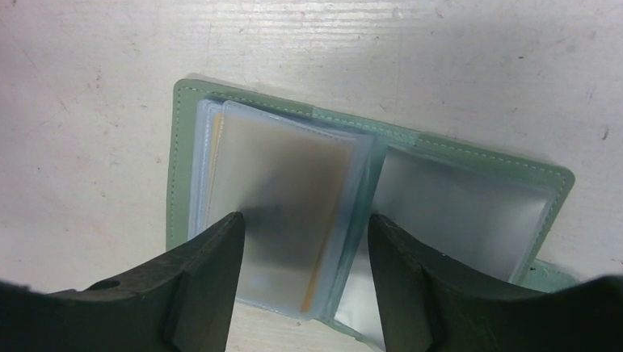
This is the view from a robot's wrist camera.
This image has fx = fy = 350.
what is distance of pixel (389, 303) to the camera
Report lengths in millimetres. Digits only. 109
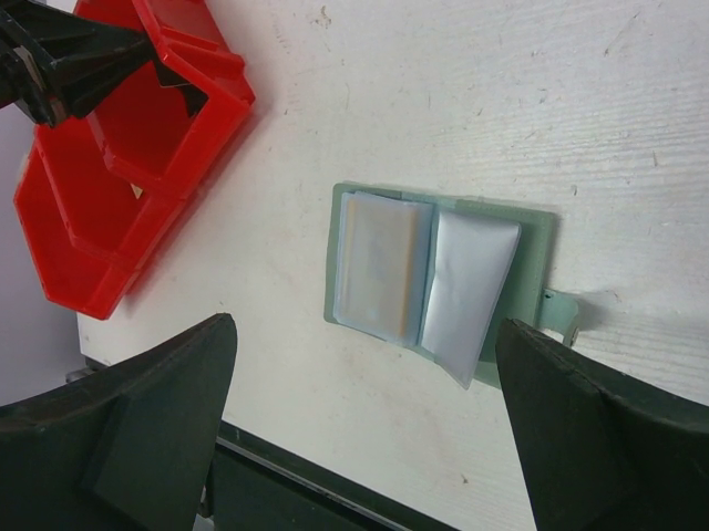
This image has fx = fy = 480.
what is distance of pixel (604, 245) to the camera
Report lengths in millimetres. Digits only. 238
